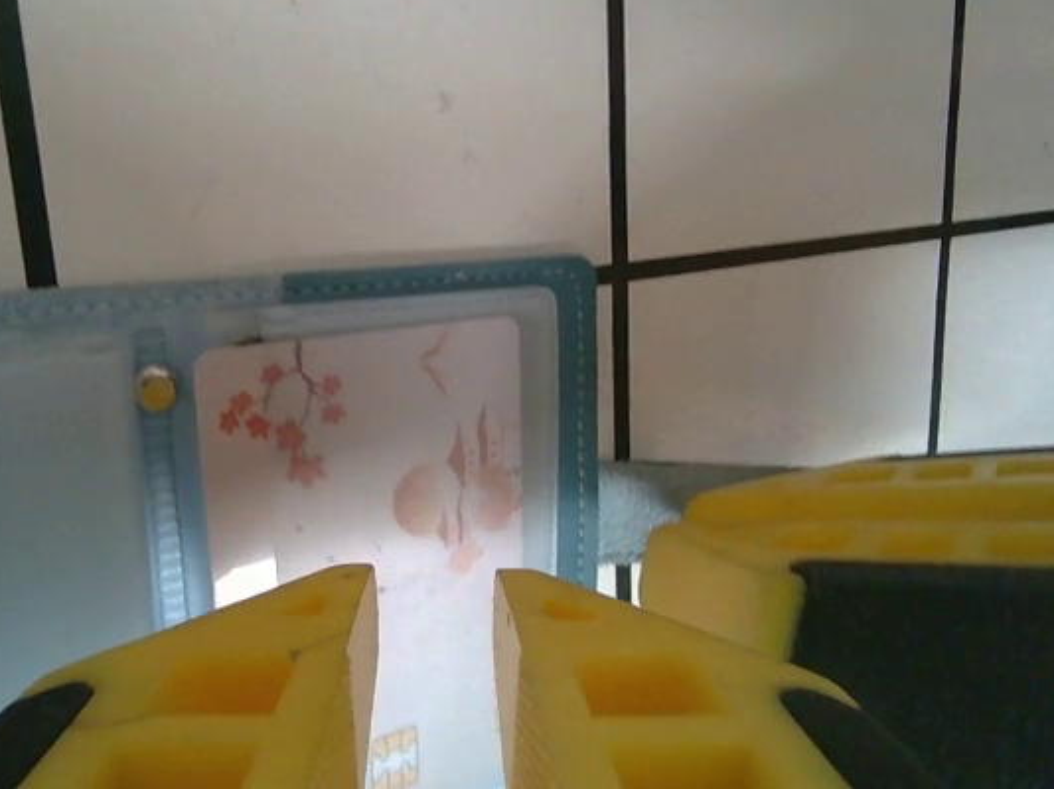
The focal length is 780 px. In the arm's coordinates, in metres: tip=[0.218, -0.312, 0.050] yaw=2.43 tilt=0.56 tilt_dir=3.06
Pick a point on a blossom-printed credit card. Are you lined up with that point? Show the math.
Blossom-printed credit card: pixel (364, 444)
Where the gripper would land: (324, 494)
Gap right in the picture ≈ 0.007 m
Gap up in the picture ≈ 0.007 m
Picture right, in the arm's axes = (cos(yaw), sin(yaw)) = (cos(2.43), sin(2.43)) = (-0.757, 0.653)
Picture up, in the arm's axes = (-sin(yaw), cos(yaw)) = (-0.653, -0.757)
Move = gap right × picture right + gap up × picture up = 0.007 × (-0.757, 0.653) + 0.007 × (-0.653, -0.757) = (-0.010, -0.001) m
New position = tip + move = (0.218, -0.312) + (-0.010, -0.001) = (0.208, -0.313) m
Length of the move = √((-0.010)² + (-0.001)²) = 0.010 m
Lined up (within 0.02 m)? 0.010 < 0.02, so yes
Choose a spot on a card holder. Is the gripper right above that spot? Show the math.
Card holder: pixel (0, 492)
Where the gripper would land: (324, 494)
Gap right in the picture ≈ -0.048 m
Gap up in the picture ≈ 0.008 m
Picture right, in the arm's axes = (cos(yaw), sin(yaw)) = (cos(2.43), sin(2.43)) = (-0.757, 0.653)
Picture up, in the arm's axes = (-sin(yaw), cos(yaw)) = (-0.653, -0.757)
Move = gap right × picture right + gap up × picture up = -0.048 × (-0.757, 0.653) + 0.008 × (-0.653, -0.757) = (0.031, -0.037) m
New position = tip + move = (0.218, -0.312) + (0.031, -0.037) = (0.249, -0.349) m
Length of the move = √(0.031² + (-0.037)²) = 0.048 m
Lined up (within 0.02 m)? 0.048 ≥ 0.02, so no
